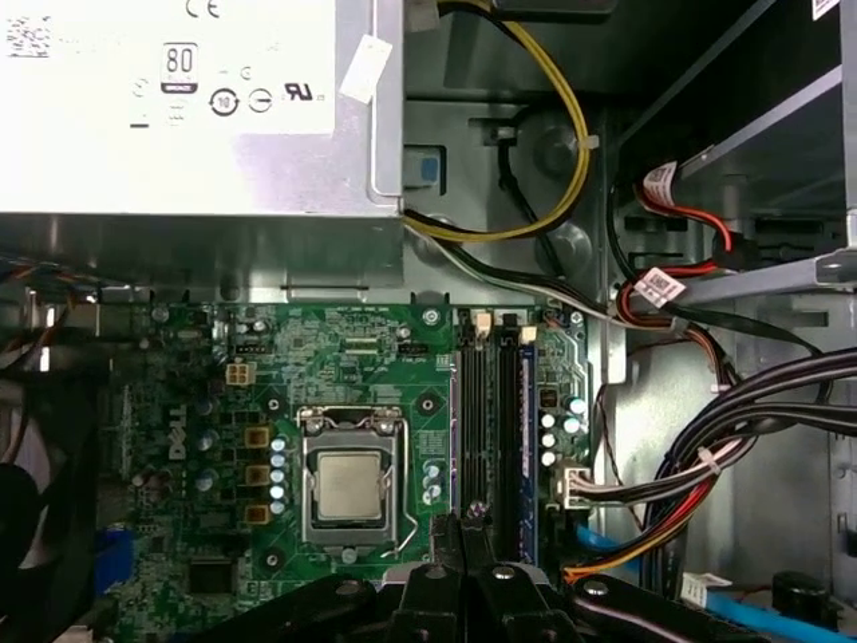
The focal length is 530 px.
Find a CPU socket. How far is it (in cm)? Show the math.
Location: (352, 492)
Endpoints: (352, 407), (352, 547)
Apparent size = 547 - 407 = 140 px
Physical size ≈ 6.6 cm
Depth = focal length * physical size / apparent size = 530 * 6.6 / 140 = 25.0 cm
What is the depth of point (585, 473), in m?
0.241
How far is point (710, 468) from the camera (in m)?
0.209
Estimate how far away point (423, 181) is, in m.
0.276
